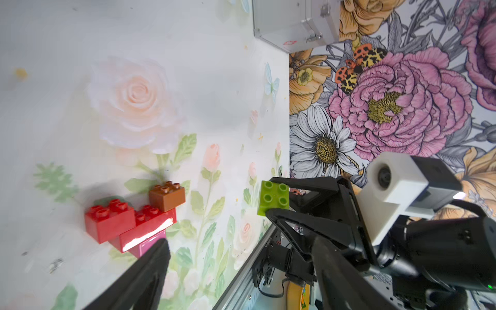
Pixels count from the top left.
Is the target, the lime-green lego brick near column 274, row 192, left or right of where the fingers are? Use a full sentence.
With respect to the fingers, the lime-green lego brick near column 274, row 192 is located on the right.

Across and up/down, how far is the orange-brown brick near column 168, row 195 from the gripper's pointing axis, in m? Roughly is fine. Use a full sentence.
The in-plane displacement from the gripper axis to the orange-brown brick near column 168, row 195 amounts to 0.09 m to the left and 0.05 m down.

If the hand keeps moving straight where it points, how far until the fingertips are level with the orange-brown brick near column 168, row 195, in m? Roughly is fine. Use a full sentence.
The orange-brown brick near column 168, row 195 lies ahead of the gripper tips, along the gripper axis, by 0.10 m.

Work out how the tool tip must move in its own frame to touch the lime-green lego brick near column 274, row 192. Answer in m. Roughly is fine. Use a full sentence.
The fingertips will meet the lime-green lego brick near column 274, row 192 after a gripper-frame move of 0.04 m to the right, 0.04 m down and 0.09 m forward.

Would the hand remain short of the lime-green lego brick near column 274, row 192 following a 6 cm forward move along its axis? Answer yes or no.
yes

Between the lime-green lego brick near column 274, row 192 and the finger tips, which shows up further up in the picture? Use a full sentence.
In the picture, the lime-green lego brick near column 274, row 192 appears further up.

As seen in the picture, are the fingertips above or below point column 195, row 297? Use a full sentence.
In the picture, the fingertips are above point column 195, row 297.

